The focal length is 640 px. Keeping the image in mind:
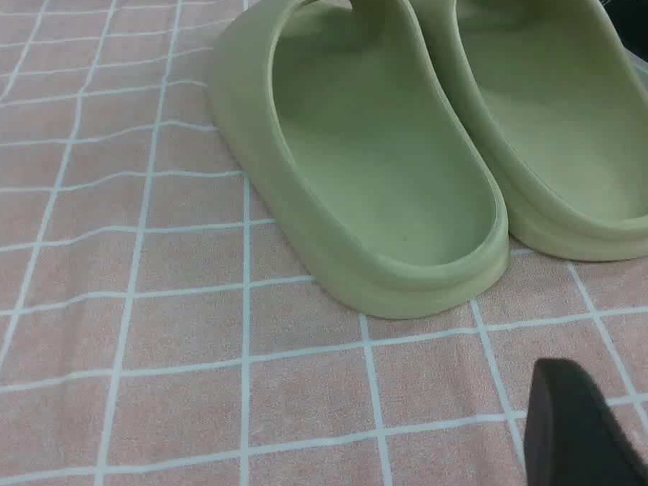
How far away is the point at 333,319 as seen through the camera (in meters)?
0.268

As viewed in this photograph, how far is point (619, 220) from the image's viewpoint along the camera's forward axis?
280mm

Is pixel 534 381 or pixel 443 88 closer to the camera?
pixel 534 381

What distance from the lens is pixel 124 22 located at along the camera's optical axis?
1.550 feet

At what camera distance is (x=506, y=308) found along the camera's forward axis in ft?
0.868

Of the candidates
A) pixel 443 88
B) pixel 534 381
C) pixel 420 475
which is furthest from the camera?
pixel 443 88

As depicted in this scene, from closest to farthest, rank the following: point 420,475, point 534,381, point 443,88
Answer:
point 534,381, point 420,475, point 443,88

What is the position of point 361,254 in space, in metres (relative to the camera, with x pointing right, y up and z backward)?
(0.015, -0.004, -0.253)

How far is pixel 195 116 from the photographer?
1.252 ft

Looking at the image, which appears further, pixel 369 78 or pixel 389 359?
pixel 369 78

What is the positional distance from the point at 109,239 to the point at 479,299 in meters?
0.173

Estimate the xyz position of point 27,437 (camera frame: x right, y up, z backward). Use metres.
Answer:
(-0.106, -0.070, -0.242)

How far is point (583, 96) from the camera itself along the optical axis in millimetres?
334

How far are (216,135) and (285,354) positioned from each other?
15.8 cm

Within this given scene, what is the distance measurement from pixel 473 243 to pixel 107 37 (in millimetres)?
316

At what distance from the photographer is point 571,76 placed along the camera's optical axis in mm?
343

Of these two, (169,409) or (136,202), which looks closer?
(169,409)

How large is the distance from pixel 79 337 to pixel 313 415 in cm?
10.5

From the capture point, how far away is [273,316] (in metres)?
0.272

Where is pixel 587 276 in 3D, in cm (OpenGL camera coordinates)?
(11.4, -1.5, -27.3)

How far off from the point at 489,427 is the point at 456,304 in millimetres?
55

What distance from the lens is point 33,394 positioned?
0.255 m

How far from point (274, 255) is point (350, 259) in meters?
0.051
